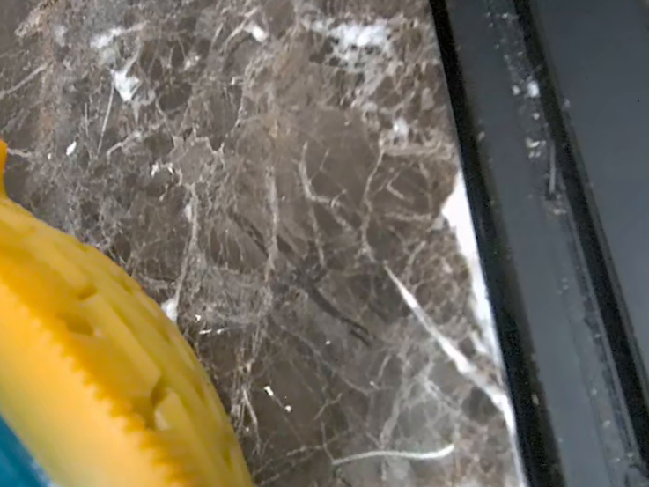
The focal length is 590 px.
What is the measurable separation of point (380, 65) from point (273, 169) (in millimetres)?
40

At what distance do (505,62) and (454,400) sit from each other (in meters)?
0.084

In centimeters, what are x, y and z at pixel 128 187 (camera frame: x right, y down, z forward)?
(-6.9, -1.8, 20.2)

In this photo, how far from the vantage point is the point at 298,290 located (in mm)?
160

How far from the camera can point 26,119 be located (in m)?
0.243

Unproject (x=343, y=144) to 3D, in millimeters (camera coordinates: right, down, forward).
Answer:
(4, -25, 175)

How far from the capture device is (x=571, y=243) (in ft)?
0.463

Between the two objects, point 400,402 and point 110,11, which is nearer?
point 400,402

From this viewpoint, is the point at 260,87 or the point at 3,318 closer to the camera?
the point at 3,318

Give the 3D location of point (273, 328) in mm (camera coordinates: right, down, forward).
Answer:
(-14, 22, 158)

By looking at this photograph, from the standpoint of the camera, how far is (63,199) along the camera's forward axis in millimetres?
212

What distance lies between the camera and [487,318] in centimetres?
14.0

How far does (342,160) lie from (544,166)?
0.051 metres

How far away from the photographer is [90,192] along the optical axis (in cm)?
20.9

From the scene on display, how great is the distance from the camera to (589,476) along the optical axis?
0.388 ft

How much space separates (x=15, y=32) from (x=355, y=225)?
0.206m

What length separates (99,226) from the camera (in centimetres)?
19.9

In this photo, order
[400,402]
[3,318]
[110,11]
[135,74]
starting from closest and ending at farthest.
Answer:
[3,318] < [400,402] < [135,74] < [110,11]

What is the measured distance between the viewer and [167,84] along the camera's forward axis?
8.48 inches

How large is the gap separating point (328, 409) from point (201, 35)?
0.138 metres

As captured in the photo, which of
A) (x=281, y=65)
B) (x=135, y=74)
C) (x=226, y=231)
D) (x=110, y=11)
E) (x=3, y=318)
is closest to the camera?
(x=3, y=318)

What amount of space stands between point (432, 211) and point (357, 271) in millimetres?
23
